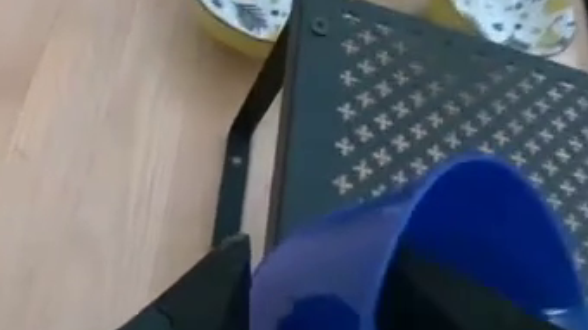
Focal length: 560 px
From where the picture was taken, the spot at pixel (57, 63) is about 0.340 meters away.
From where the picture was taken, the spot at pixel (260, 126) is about 0.370 meters away.
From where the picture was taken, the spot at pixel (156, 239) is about 0.317 meters away.
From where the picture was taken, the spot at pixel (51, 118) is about 0.323 meters away.
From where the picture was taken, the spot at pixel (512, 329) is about 0.069 meters away.
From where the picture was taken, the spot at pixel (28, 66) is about 0.332 meters away.
